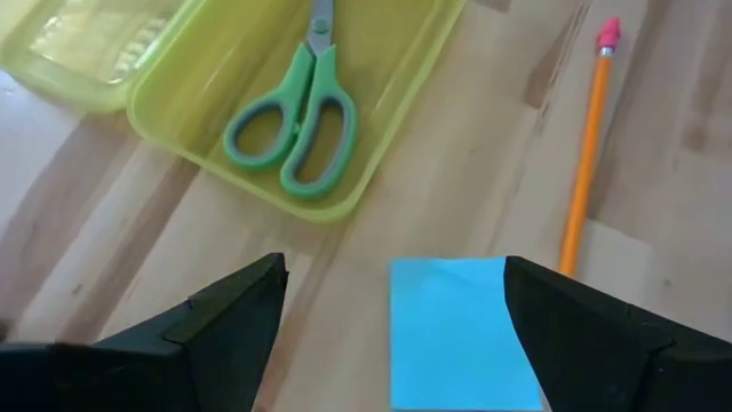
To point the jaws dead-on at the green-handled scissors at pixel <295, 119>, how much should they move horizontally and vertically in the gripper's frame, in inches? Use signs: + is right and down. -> -2.2, -1.2
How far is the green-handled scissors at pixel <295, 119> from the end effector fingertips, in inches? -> 5.9
